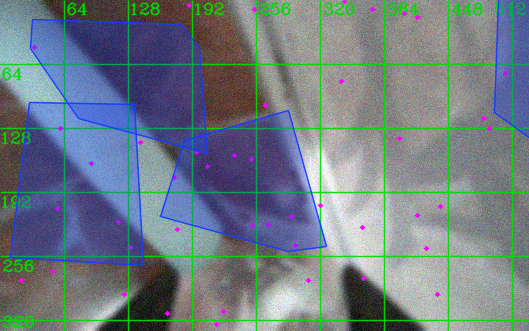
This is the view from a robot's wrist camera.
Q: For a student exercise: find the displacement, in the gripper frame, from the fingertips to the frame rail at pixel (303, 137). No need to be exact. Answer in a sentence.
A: I can touch the frame rail at pixel (303, 137) with my fingertips by moving 0.04 metres to the right, 0.04 metres up and 0.09 metres forward.
